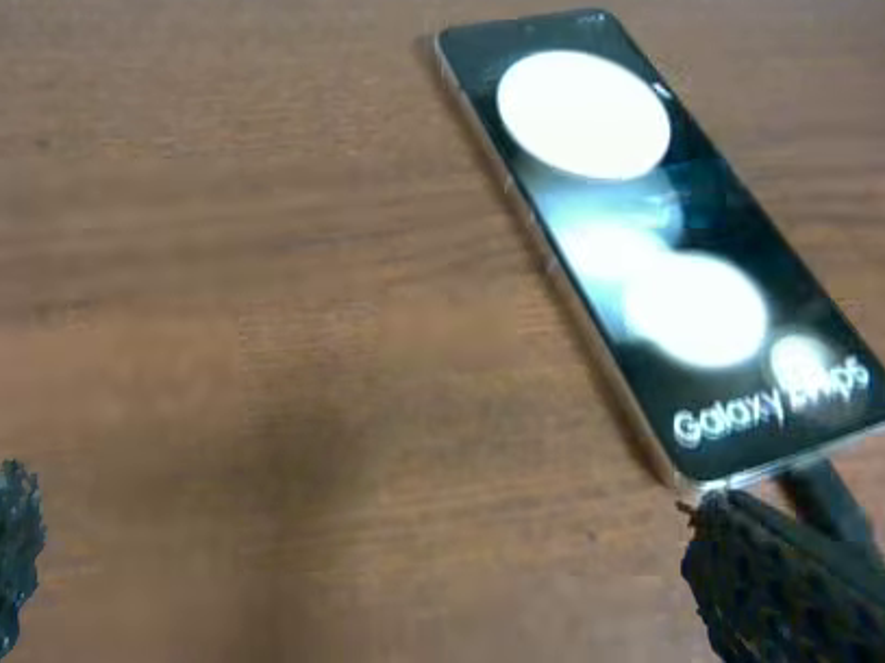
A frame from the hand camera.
the phone @ column 753, row 381 L-R distance from jaws: 96 millimeters right.
the phone @ column 753, row 381 offset from the jaw tips along pointing direction: 79 millimeters.
